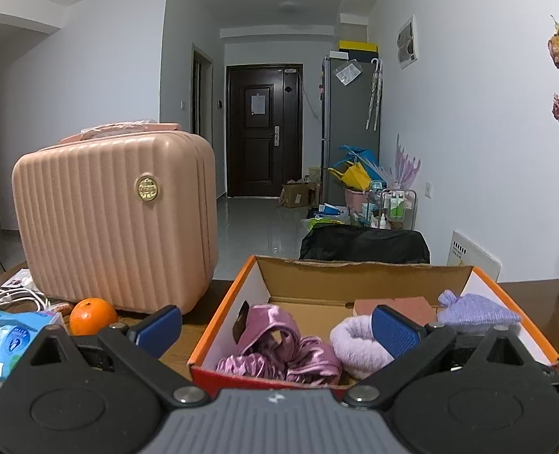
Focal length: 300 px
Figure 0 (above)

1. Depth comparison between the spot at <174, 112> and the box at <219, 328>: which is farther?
The spot at <174, 112> is the more distant one.
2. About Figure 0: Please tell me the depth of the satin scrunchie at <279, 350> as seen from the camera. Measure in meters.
0.23 m.
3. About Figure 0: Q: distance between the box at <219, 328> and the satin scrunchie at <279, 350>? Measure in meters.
Estimated: 0.06 m.
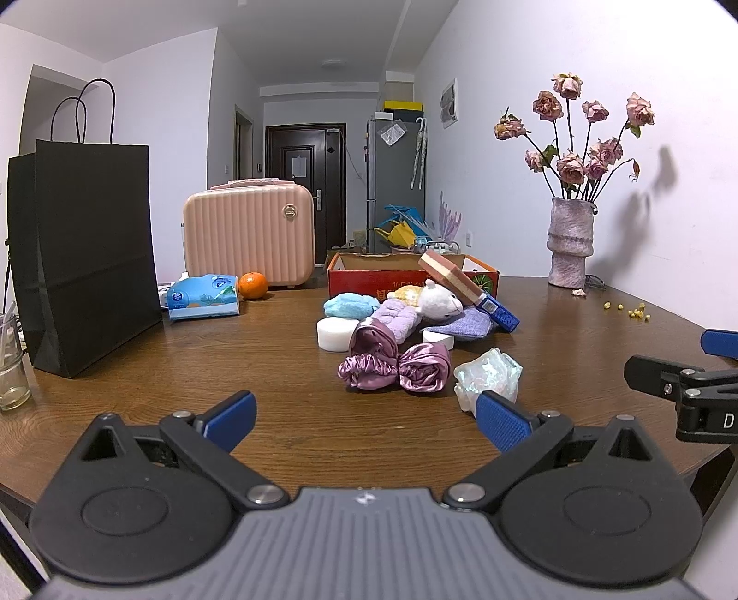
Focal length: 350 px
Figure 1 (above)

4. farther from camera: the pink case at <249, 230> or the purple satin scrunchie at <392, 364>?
The pink case is deeper.
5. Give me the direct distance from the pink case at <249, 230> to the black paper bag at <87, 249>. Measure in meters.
Just about 0.39 m.
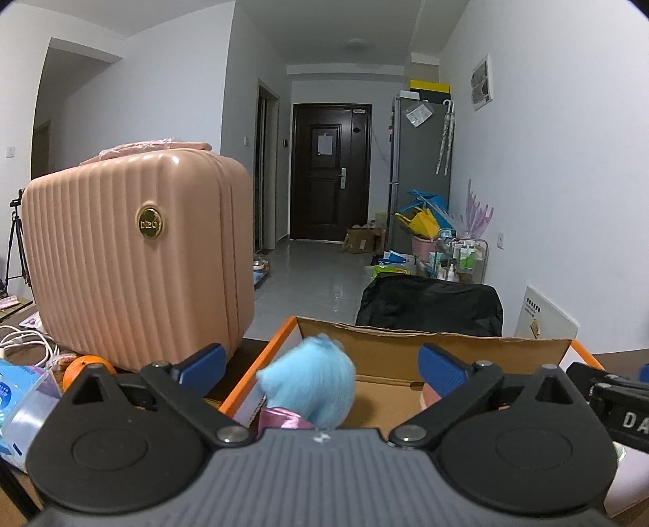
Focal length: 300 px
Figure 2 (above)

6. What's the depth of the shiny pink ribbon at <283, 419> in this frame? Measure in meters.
I'd say 0.15 m.
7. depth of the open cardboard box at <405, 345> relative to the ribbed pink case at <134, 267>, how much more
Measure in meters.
About 0.07 m.
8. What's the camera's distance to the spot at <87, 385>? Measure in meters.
Around 0.07 m.
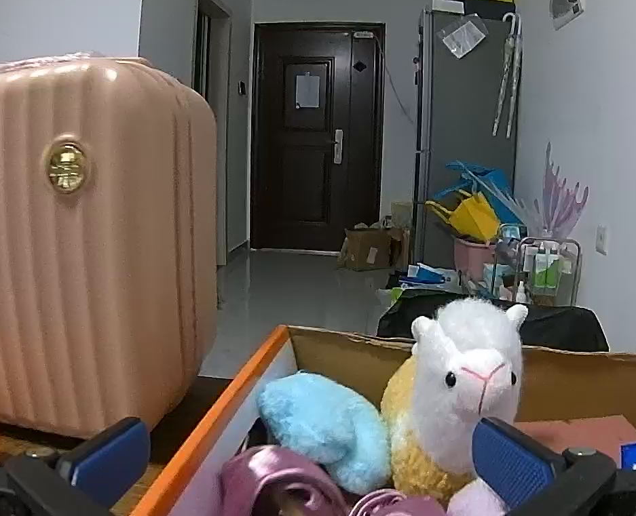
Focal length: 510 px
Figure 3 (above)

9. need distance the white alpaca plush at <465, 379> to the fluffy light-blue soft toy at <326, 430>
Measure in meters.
Straight line: 0.08 m.
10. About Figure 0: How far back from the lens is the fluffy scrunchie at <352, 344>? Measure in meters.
It's 0.25 m away.
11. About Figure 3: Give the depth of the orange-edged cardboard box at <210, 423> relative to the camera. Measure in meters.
I'd say 0.20 m.
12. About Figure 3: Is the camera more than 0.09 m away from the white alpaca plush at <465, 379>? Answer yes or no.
yes
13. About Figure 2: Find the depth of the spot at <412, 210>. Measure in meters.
Roughly 2.48 m from the viewpoint.
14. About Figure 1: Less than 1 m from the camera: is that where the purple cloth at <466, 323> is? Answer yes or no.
yes
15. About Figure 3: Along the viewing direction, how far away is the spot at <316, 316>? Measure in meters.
Depth: 2.98 m.
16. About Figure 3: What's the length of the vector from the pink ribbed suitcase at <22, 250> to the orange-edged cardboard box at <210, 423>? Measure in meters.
Close to 0.15 m.
